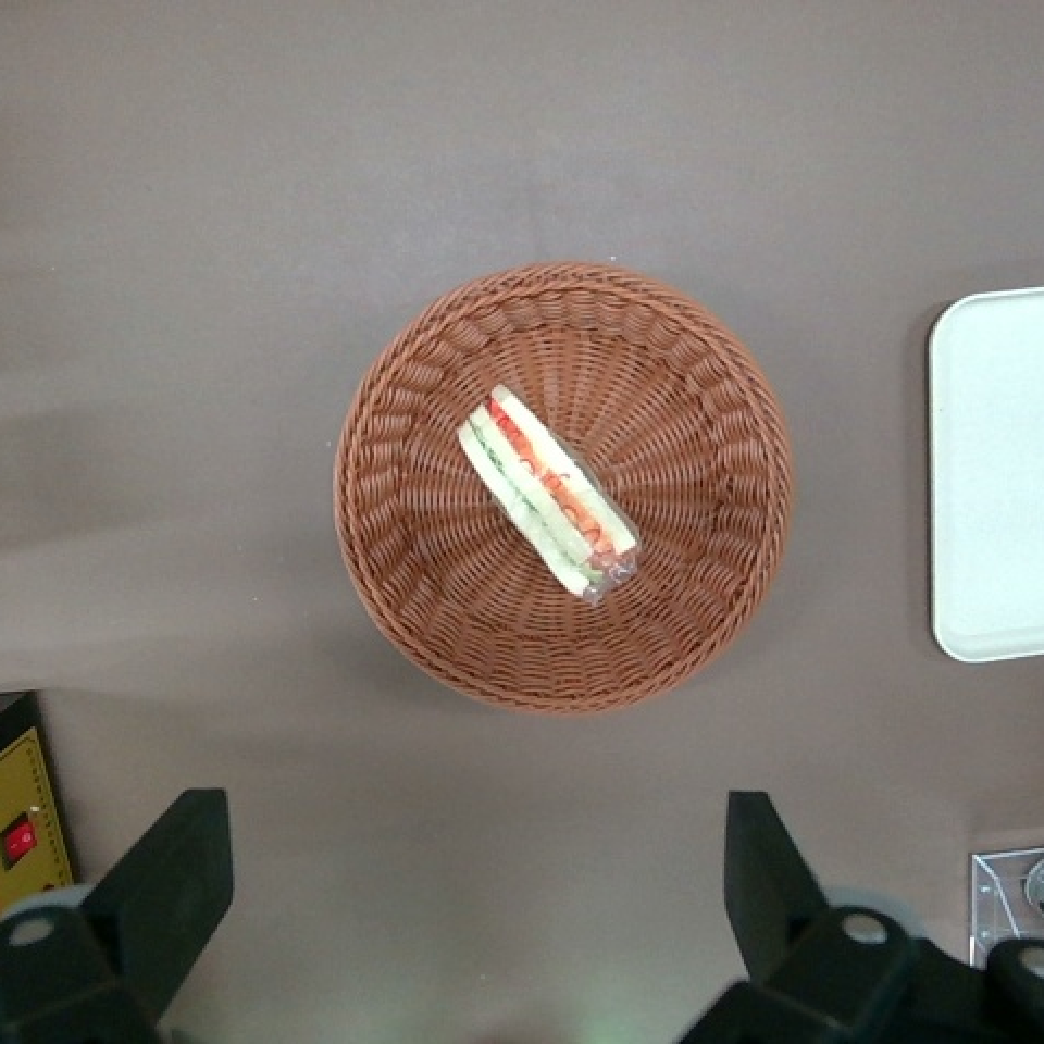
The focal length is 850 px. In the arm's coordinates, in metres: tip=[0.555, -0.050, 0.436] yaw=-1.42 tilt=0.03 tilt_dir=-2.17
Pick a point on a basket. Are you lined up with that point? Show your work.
Basket: at (716, 383)
Where the gripper would land: (509, 512)
Gap right in the image ≈ 0.133 m
Gap up in the image ≈ 0.073 m
Image right, in the arm's axes = (cos(yaw), sin(yaw)) = (cos(-1.42), sin(-1.42)) = (0.150, -0.989)
Image up, in the arm's axes = (-sin(yaw), cos(yaw)) = (0.989, 0.150)
Move = gap right × image right + gap up × image up = 0.133 × (0.150, -0.989) + 0.073 × (0.989, 0.150) = (0.092, -0.121) m
Goal = tip + move = (0.555, -0.050) + (0.092, -0.121) = (0.647, -0.171) m
Length of the move = √(0.092² + (-0.121)²) = 0.152 m
Lined up (within 0.02 m)? 0.152 ≥ 0.02, so no
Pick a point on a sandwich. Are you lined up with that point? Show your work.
Sandwich: at (547, 494)
Where the gripper would land: (509, 512)
Gap right in the image ≈ 0.023 m
Gap up in the image ≈ 0.011 m
Image right, in the arm's axes = (cos(yaw), sin(yaw)) = (cos(-1.42), sin(-1.42)) = (0.150, -0.989)
Image up, in the arm's axes = (-sin(yaw), cos(yaw)) = (0.989, 0.150)
Move = gap right × image right + gap up × image up = 0.023 × (0.150, -0.989) + 0.011 × (0.989, 0.150) = (0.014, -0.021) m
Goal = tip + move = (0.555, -0.050) + (0.014, -0.021) = (0.569, -0.071) m
Length of the move = √(0.014² + (-0.021)²) = 0.025 m
Lined up (within 0.02 m)? 0.025 ≥ 0.02, so no
